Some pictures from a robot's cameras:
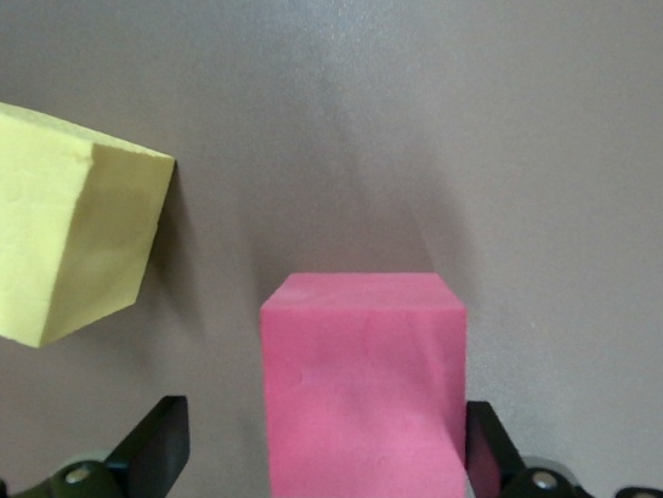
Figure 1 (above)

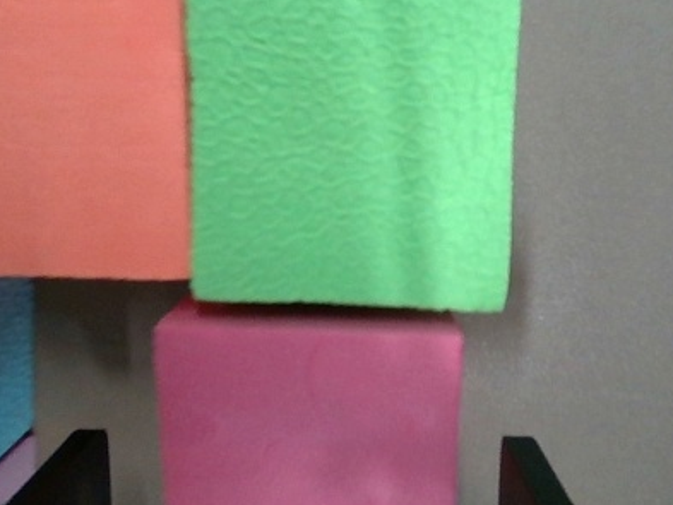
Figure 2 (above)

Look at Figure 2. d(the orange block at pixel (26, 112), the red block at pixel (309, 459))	84 mm
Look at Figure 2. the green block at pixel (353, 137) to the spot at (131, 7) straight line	45 mm
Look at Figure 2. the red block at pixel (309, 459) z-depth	132 mm
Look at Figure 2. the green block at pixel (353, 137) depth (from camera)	118 mm
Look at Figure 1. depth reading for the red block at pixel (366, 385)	134 mm
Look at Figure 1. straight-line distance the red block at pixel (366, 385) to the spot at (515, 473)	44 mm
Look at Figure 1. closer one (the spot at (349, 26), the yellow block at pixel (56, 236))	the yellow block at pixel (56, 236)
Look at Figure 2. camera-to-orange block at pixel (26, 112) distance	119 mm
